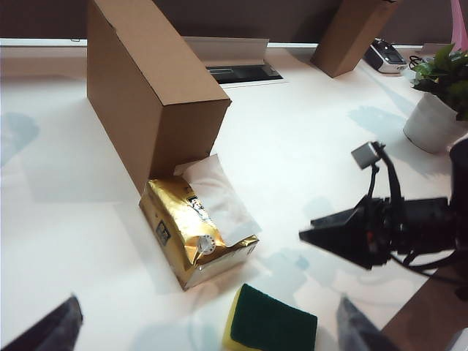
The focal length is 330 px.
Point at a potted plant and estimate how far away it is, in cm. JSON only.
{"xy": [439, 109], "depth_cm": 81.4}
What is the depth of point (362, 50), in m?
1.035
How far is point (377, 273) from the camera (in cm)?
54.4
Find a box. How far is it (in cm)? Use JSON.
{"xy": [153, 88], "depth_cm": 36.1}
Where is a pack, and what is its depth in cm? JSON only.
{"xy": [194, 231], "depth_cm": 39.3}
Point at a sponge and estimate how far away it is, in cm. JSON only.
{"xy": [278, 322], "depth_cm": 39.1}
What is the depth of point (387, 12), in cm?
93.0
